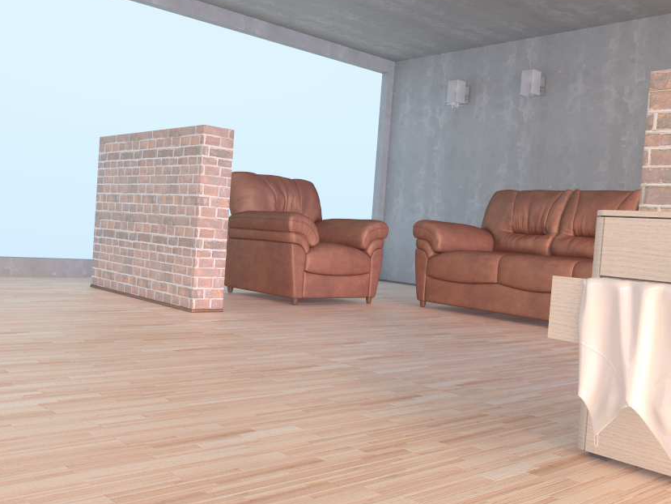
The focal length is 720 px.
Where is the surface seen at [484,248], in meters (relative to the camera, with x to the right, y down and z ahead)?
(1.16, -0.03, 5.54)

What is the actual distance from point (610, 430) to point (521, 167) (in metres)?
5.33

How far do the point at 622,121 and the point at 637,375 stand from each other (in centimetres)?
513

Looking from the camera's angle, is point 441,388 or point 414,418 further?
point 441,388

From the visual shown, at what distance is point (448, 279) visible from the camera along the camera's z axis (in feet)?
16.8

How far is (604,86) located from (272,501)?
5.71 m

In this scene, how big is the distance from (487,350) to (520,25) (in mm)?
3982

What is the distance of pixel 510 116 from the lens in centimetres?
688

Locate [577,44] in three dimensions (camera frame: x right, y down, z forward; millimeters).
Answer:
(2160, -1845, 6359)

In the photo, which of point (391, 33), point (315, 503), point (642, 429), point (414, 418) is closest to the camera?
point (315, 503)

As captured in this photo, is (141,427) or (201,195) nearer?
(141,427)

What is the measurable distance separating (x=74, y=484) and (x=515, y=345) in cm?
268

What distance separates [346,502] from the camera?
1357 mm

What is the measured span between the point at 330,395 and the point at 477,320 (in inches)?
103

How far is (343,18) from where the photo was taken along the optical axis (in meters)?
6.61

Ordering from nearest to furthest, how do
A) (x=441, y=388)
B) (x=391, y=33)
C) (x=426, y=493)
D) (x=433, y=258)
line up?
1. (x=426, y=493)
2. (x=441, y=388)
3. (x=433, y=258)
4. (x=391, y=33)

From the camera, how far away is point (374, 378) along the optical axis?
2551 mm

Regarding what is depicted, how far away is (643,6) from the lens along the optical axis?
5618mm

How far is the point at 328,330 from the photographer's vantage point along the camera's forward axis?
3.74 m

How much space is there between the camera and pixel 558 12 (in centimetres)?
595

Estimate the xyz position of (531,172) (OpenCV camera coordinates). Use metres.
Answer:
(1.84, -0.74, 6.67)

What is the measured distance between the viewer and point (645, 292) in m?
1.41

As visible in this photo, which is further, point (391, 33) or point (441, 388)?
point (391, 33)
